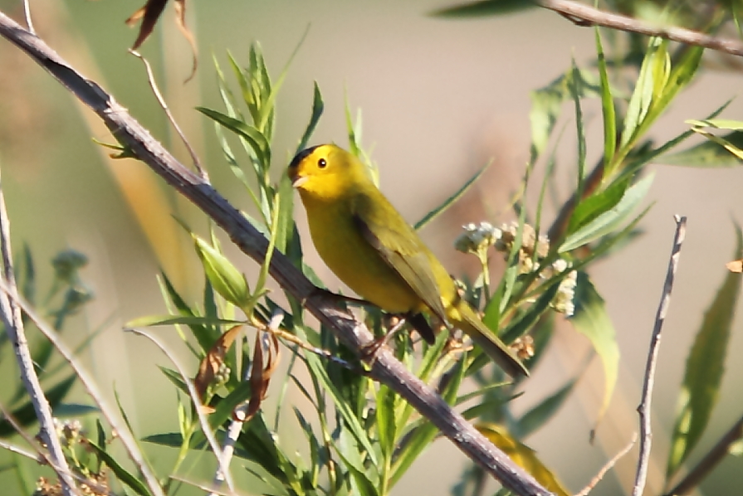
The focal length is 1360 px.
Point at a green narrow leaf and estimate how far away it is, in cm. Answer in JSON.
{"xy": [597, 334], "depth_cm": 42.1}
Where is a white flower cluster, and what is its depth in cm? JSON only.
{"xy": [525, 255], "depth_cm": 41.6}
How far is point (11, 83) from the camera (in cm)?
60.0
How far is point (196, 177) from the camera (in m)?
0.364
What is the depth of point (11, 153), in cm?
59.8
